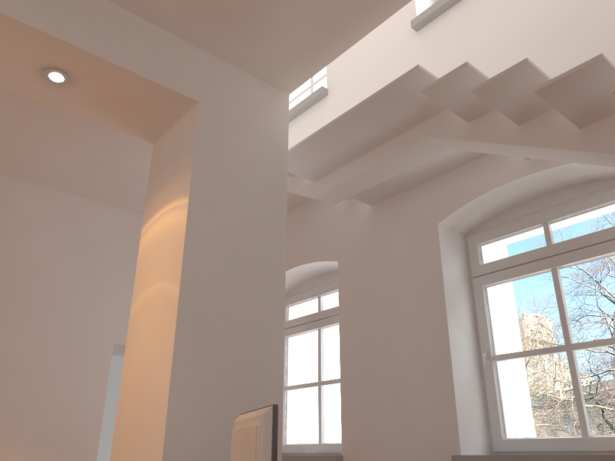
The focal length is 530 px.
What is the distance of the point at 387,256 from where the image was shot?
14.3 feet

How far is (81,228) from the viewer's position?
17.3 feet

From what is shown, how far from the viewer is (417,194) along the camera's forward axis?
14.1 feet

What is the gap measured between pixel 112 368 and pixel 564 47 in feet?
24.7

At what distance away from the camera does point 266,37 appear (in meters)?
3.32

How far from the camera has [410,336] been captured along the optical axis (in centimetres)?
397

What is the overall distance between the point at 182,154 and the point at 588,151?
7.32ft

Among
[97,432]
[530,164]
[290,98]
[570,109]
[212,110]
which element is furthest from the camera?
[290,98]

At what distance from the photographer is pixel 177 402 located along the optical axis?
260cm

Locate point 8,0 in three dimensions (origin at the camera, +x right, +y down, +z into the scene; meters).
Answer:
(-1.49, -1.15, 2.66)

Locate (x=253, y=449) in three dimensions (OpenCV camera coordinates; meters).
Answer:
(-0.20, 0.82, 1.99)

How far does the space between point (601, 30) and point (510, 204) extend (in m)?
1.28

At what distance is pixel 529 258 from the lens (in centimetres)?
376

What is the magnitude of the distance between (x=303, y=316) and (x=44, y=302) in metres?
2.46

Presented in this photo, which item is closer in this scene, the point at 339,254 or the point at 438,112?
the point at 438,112

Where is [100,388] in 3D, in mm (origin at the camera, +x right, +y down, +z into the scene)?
(-1916, 1460, 4931)

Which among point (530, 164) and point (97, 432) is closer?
point (530, 164)

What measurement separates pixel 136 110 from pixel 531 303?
4310mm

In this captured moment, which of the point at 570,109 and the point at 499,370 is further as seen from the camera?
the point at 499,370

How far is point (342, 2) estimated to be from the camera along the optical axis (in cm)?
306

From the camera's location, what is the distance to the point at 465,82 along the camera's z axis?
286 centimetres

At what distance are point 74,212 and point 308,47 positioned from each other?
3.13 meters

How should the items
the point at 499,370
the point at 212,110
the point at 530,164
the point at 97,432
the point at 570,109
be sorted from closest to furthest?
the point at 570,109, the point at 212,110, the point at 530,164, the point at 499,370, the point at 97,432
